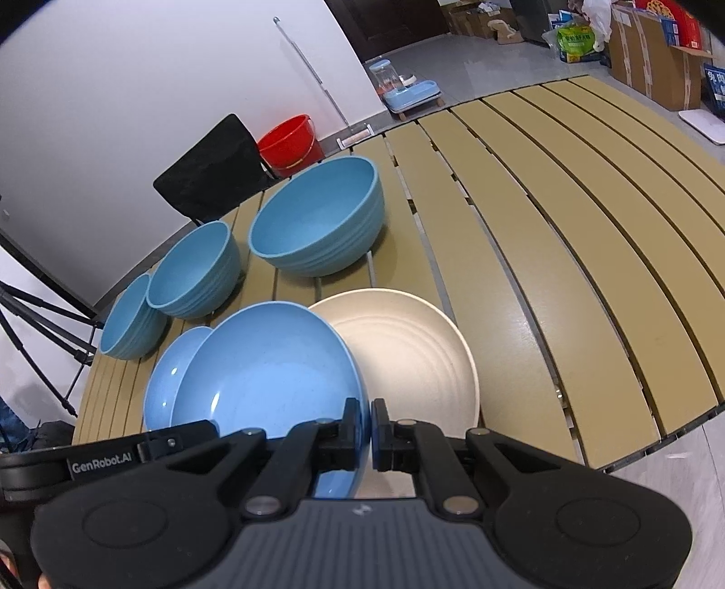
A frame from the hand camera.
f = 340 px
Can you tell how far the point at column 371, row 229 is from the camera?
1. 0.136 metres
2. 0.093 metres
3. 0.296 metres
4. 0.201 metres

3

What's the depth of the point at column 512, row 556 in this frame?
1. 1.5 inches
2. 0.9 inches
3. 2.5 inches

1

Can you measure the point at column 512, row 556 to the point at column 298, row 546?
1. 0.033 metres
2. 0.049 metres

1

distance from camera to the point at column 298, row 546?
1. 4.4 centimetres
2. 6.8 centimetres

1

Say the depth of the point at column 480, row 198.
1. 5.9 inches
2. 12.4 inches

2

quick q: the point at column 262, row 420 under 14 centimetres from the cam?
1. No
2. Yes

1

